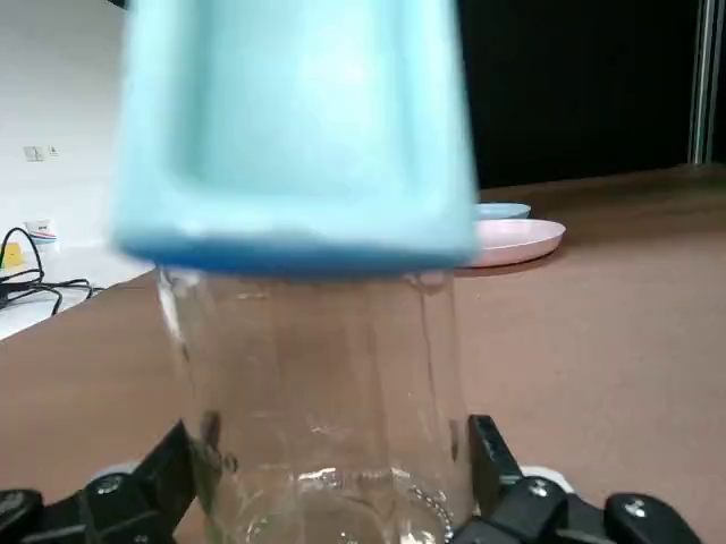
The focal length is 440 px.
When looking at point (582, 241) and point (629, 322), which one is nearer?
point (629, 322)

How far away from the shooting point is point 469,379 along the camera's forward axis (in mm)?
243

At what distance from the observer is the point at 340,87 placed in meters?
0.083

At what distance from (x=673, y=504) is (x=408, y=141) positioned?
0.151 meters

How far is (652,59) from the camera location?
3.566 feet

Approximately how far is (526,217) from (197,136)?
2.086 feet

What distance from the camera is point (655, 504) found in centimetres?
9.0

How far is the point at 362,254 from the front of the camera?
0.267ft

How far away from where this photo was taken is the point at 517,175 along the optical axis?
118.7cm

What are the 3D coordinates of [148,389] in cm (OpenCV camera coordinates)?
(-13.9, 7.1, 28.0)

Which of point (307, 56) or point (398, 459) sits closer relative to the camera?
point (307, 56)

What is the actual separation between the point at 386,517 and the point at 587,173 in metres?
1.262

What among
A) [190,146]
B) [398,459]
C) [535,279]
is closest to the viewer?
[190,146]

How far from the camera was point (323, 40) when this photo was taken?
0.269ft

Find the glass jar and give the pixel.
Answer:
[322,351]

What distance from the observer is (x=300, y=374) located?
12.3 centimetres

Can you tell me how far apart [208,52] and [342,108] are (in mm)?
25

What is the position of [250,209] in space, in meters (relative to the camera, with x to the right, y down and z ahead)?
(-0.020, -0.012, 0.078)
